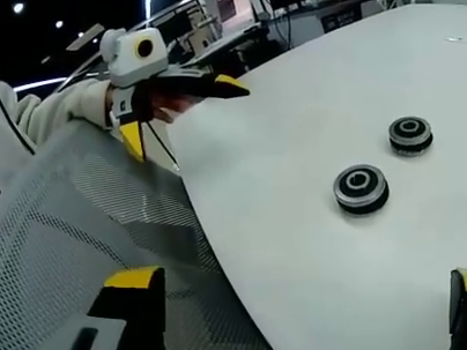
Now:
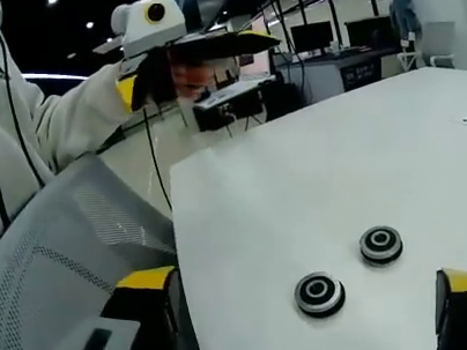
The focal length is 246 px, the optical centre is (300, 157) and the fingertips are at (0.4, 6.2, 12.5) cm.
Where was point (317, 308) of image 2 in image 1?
[361, 201]
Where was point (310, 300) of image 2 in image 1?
[352, 193]
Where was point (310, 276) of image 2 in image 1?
[348, 170]
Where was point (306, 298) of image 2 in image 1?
[348, 191]
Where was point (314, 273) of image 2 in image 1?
[352, 166]
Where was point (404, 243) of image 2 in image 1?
[432, 132]
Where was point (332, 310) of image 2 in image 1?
[378, 202]
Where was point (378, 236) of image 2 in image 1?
[407, 124]
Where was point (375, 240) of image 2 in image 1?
[404, 128]
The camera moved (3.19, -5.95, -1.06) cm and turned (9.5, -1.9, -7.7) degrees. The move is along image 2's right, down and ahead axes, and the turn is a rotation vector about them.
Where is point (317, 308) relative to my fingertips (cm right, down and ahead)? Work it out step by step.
Same point in image 1: (361, 201)
Lens distortion: too large to triangulate
Estimated depth: about 17.6 cm
Right of the camera: about 1.4 cm
Down from the camera: about 12.5 cm
From the fingertips = (right, down, depth) - fingertips = (1.4, 12.5, 17.6) - (0.4, 6.2, 12.5) = (1.0, 6.3, 5.1) cm
If I closed now, would that point be between the fingertips? no
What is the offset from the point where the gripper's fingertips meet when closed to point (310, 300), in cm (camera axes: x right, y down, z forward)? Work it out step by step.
Same point in image 1: (352, 193)
Lens distortion: too large to triangulate
Estimated depth: about 18.3 cm
Right of the camera: about 0.8 cm
Down from the camera: about 12.1 cm
From the fingertips = (right, down, depth) - fingertips = (0.8, 12.1, 18.3) - (0.4, 6.2, 12.5) = (0.4, 5.9, 5.8) cm
If I closed now, would that point be between the fingertips? no
